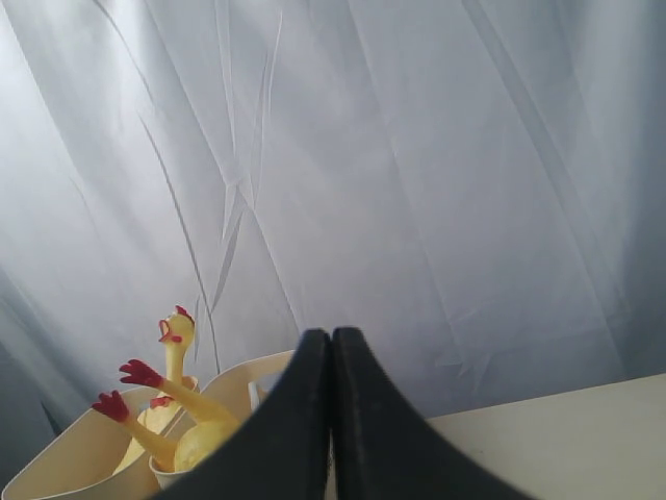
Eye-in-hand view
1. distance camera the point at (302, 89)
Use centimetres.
76.9
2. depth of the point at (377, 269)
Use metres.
0.823
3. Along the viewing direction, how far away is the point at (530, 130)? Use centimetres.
73.7
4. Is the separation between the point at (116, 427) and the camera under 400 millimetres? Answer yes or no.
no
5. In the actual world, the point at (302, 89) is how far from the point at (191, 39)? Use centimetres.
18.2
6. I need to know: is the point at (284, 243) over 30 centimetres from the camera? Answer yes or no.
yes
